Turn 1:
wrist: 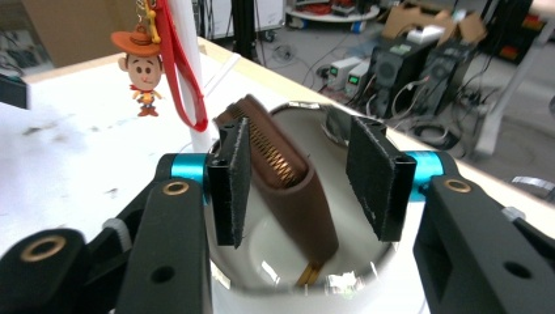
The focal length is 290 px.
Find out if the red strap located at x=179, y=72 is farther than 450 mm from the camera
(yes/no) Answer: No
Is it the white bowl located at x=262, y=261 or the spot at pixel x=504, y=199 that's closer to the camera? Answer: The white bowl located at x=262, y=261
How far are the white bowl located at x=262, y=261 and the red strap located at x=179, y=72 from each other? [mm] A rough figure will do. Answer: 149 mm
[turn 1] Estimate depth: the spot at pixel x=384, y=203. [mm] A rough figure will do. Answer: 84 mm
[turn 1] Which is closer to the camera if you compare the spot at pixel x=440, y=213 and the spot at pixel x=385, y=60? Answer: The spot at pixel x=440, y=213
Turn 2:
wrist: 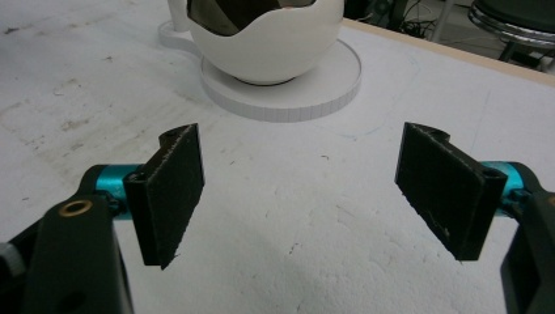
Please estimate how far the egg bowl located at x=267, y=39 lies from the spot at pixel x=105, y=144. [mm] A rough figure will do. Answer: 154 mm
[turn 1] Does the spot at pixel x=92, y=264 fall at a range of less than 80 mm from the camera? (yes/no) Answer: Yes
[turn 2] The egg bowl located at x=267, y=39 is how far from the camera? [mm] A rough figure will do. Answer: 204 mm
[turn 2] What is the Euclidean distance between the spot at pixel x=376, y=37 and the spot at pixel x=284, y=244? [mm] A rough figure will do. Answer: 310 mm
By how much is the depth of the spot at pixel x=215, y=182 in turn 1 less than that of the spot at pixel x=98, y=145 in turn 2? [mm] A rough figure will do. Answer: 146 mm
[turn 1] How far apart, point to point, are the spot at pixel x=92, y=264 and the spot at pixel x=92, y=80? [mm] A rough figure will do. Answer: 481 mm
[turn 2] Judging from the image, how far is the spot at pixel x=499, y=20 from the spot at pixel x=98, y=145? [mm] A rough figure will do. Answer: 964 mm
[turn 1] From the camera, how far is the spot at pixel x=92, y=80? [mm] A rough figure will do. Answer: 445 mm
